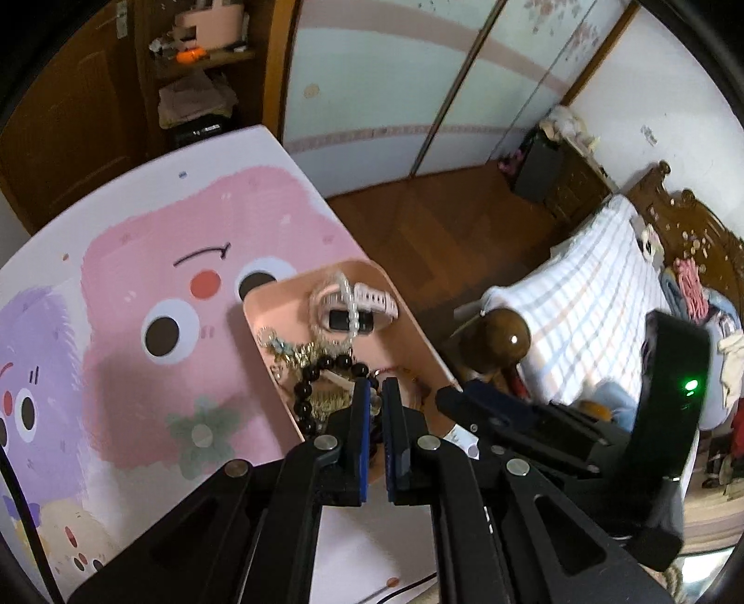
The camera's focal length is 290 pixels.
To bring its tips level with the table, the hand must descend 11.4 cm.
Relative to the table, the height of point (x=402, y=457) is 16.2 cm.
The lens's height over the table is 24.3 cm.
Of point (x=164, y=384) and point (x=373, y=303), point (x=164, y=384) is lower.
